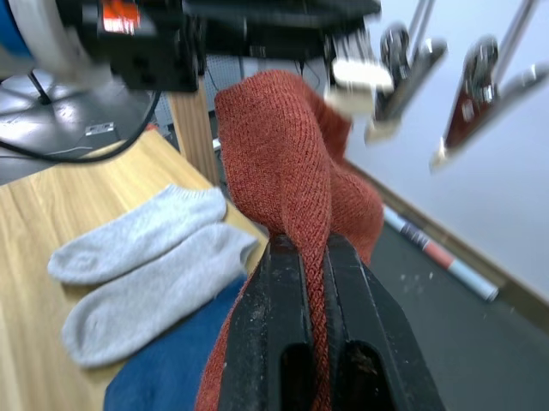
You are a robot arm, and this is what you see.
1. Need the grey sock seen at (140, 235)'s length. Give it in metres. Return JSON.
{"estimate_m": 0.195}
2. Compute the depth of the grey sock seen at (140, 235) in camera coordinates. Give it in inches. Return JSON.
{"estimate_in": 14.6}
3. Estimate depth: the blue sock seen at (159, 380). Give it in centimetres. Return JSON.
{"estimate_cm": 26.6}
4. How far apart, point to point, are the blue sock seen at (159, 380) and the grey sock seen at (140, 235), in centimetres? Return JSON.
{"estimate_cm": 16.0}
